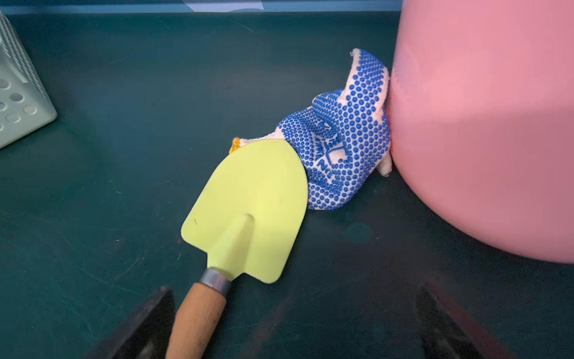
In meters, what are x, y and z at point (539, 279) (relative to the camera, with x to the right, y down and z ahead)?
(0.155, 0.056, 0.166)

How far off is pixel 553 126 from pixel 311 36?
0.990 ft

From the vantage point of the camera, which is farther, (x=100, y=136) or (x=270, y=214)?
(x=100, y=136)

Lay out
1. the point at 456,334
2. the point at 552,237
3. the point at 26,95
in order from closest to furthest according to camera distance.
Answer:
the point at 456,334 < the point at 552,237 < the point at 26,95

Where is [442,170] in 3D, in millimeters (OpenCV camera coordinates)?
(92, -6, 153)

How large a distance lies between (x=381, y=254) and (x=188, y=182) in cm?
16.0

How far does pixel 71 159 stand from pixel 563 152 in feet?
1.141

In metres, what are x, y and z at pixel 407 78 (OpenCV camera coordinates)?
(0.070, -0.055, 0.147)

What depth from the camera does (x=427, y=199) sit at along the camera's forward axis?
0.584ft

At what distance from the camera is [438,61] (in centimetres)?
12.1

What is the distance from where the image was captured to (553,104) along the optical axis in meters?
0.094

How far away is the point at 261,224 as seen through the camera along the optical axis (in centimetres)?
18.2

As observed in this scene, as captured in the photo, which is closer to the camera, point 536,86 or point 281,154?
point 536,86

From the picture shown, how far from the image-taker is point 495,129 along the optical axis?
0.380ft

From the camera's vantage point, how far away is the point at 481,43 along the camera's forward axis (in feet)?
0.329

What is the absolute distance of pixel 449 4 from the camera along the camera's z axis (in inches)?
4.10

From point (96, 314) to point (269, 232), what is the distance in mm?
119

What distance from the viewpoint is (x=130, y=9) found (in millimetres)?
415

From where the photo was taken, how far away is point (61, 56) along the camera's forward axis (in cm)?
35.4

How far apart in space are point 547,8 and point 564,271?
0.164m

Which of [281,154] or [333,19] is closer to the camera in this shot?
[281,154]

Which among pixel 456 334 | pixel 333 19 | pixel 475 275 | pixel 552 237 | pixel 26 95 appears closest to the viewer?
pixel 456 334

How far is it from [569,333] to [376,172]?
0.439 ft
